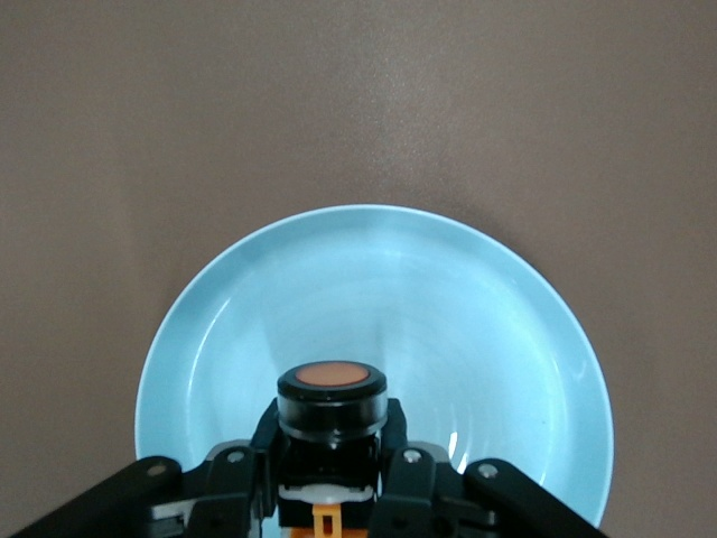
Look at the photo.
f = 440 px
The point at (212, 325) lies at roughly 18.1 cm from the camera.
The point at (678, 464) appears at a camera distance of 18.1 cm.
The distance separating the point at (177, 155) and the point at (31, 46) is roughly 7.8 cm.
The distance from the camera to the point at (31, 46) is 18.5 cm.
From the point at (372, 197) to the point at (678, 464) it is 17.0 cm.
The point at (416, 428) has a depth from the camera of 18.2 cm.
